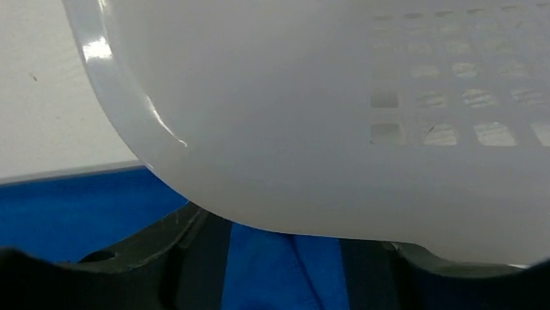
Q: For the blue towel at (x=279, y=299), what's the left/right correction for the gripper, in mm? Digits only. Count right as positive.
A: -3
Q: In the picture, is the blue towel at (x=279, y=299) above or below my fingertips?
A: below
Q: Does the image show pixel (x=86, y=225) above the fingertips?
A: no
